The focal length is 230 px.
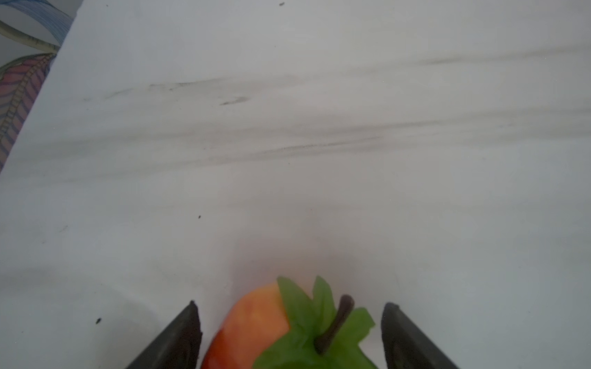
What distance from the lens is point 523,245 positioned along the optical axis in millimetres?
113

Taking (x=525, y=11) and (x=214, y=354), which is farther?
(x=525, y=11)

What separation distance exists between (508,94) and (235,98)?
0.477 ft

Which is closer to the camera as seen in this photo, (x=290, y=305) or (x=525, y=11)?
(x=290, y=305)

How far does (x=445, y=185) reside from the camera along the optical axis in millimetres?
119

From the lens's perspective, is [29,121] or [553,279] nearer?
[553,279]

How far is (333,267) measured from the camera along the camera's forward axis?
118mm

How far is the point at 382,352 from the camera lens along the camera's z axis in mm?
111

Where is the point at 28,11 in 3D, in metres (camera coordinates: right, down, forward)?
(-0.199, -0.121, 0.171)

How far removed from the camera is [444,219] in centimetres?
11.7

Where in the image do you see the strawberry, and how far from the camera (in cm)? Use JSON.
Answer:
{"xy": [250, 347], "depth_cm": 8.1}

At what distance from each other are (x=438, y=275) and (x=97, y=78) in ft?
0.717

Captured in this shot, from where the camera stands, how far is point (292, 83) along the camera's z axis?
0.132m

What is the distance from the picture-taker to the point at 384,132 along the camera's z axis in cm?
12.5

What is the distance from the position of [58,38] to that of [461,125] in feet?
0.999

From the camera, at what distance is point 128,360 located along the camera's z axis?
0.391 ft

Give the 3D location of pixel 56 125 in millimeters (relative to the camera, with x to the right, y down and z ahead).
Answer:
(-145, -34, 139)

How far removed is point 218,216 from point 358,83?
102 millimetres
